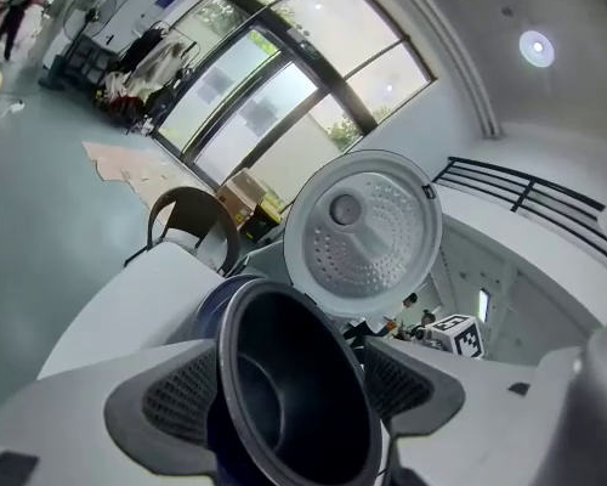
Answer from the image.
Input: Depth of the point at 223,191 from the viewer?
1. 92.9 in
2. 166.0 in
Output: 1.
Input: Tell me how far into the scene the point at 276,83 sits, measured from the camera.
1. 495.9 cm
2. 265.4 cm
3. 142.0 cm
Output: 2.
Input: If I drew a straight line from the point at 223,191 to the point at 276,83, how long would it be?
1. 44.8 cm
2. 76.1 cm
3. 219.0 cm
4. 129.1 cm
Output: 3.
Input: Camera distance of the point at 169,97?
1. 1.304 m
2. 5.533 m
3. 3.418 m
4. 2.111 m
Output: 4.
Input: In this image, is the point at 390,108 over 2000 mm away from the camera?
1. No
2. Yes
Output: 2.
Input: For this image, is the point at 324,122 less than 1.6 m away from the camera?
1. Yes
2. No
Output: 2.
